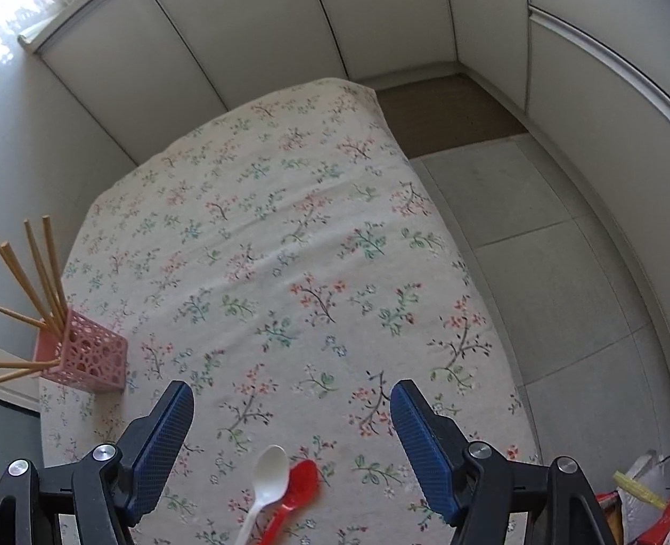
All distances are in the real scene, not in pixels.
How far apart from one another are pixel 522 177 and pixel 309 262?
27.05 inches

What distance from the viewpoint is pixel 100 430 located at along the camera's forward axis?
0.963 feet

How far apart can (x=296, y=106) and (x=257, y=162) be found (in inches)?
5.41

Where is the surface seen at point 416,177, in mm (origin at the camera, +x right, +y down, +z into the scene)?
(101, -115, 378)

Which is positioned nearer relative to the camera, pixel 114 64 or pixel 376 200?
pixel 376 200

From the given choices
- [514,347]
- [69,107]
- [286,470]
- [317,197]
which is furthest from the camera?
[69,107]

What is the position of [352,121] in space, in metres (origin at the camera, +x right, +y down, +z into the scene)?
(0.031, -0.223, 0.446)

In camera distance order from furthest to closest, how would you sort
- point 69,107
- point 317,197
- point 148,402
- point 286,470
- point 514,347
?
point 69,107 → point 514,347 → point 317,197 → point 148,402 → point 286,470

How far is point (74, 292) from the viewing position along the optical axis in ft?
1.442

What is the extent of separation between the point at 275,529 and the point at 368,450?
0.110m

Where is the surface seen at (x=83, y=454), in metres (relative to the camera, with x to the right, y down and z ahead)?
(-0.320, 0.232, 0.280)

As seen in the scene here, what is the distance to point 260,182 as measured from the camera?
1.421ft

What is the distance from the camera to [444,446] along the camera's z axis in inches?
3.05

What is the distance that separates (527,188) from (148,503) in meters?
0.879

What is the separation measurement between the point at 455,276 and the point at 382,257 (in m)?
0.074

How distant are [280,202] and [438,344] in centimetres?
25.6

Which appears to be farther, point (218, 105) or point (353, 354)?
point (218, 105)

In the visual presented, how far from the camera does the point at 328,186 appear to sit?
0.393 meters

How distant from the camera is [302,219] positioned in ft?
1.238

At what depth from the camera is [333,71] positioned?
0.913 metres

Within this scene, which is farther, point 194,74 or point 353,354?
point 194,74

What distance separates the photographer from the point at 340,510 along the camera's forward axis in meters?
0.215

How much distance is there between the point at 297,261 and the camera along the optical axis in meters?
0.343
